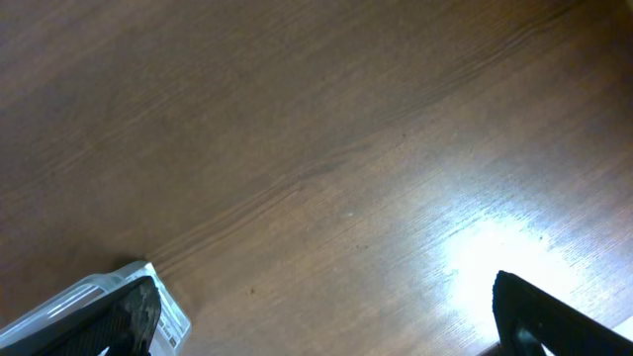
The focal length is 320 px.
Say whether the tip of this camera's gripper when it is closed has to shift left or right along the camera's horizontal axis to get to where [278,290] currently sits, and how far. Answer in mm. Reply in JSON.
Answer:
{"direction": "left", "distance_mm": 44}

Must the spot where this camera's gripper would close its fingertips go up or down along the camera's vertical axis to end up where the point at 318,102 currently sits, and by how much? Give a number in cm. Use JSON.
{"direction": "up", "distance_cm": 12.6}

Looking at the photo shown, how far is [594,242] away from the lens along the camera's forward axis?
0.418 meters

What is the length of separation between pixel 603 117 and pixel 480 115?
16.5 cm

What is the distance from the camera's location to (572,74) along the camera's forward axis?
408mm

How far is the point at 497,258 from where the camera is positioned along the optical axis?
41.3cm

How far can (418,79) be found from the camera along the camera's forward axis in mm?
399

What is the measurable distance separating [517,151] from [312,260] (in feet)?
0.975

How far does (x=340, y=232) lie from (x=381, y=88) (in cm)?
18.6

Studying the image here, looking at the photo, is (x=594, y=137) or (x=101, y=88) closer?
(x=101, y=88)

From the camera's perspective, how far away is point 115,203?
388 mm

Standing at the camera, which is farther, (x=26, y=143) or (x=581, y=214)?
(x=581, y=214)

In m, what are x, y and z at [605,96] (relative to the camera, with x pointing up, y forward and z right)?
(0.104, 0.411, 0.377)

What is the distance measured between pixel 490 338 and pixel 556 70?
35.7 cm

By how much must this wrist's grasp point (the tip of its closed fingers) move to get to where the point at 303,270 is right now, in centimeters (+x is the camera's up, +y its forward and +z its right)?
(-8.2, 30.7, -1.3)

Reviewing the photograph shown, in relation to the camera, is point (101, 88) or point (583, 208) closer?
point (101, 88)

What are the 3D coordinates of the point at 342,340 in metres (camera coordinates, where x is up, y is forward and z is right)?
(-0.209, 0.408, 0.037)

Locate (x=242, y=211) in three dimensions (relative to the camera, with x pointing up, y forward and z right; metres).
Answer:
(-0.042, 0.395, -0.087)

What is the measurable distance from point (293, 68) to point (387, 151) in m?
0.154

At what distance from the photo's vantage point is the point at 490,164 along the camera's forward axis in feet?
1.337

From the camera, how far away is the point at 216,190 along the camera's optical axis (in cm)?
39.2

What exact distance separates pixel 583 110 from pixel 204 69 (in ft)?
1.584

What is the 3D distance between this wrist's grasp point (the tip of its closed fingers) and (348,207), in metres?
0.310

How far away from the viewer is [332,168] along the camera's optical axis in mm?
398

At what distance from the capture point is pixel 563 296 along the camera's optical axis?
0.418 m
